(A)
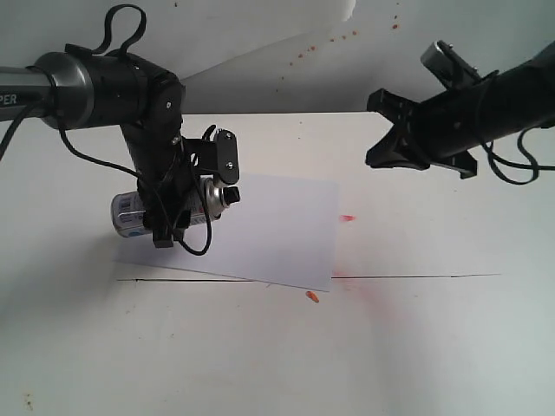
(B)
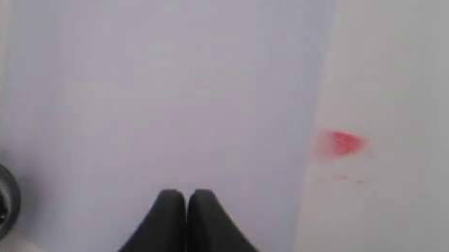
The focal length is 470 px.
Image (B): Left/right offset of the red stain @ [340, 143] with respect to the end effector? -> Estimate: 0.079 meters right.
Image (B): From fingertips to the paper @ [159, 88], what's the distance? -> My estimate: 0.195 meters.
